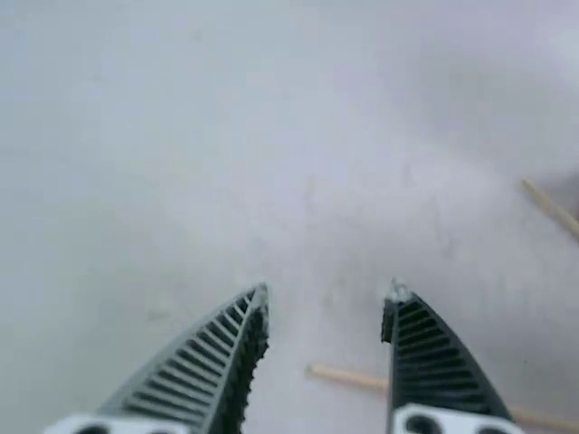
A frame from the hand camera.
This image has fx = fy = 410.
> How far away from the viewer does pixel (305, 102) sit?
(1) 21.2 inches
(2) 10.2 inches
(2)
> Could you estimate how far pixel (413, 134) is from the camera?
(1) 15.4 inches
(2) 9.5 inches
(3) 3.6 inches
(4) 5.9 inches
(2)
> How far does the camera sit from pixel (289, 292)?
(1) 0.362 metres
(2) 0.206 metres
(2)
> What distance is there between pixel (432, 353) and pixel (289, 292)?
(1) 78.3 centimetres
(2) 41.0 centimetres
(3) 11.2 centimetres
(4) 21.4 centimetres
(3)
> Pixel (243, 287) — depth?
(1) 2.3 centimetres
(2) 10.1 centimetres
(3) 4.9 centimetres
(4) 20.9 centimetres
(4)
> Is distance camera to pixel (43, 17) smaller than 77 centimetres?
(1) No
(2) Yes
(2)
